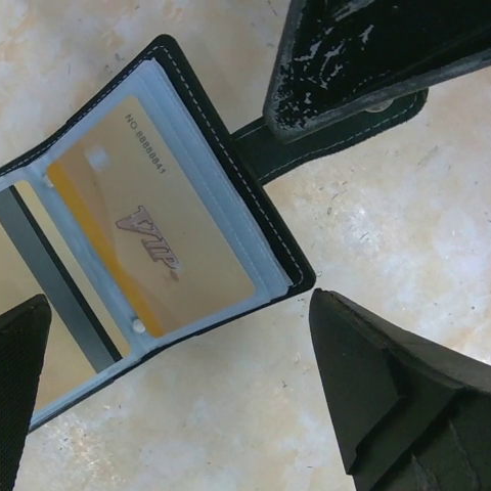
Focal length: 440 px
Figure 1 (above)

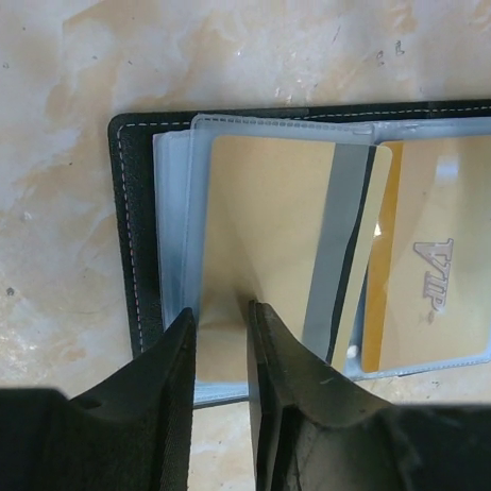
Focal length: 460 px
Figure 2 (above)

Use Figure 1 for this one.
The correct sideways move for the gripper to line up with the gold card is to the left.
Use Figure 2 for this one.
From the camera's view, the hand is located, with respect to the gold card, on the left.
